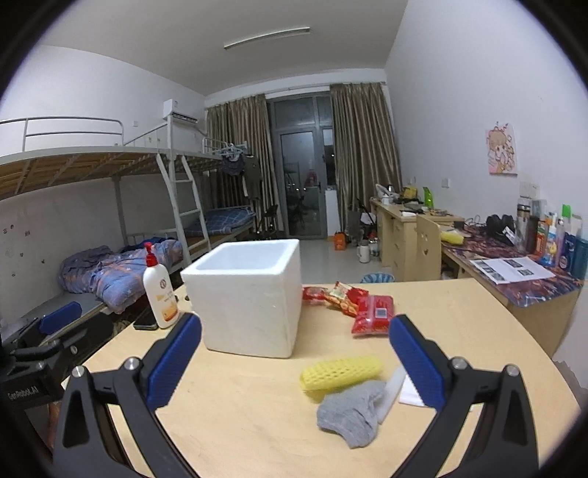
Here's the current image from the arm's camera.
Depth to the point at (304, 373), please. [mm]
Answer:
252
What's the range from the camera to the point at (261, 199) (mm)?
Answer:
3795
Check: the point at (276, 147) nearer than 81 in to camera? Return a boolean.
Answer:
false
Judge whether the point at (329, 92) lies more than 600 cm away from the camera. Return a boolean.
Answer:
false
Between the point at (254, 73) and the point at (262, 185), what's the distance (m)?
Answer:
2.080
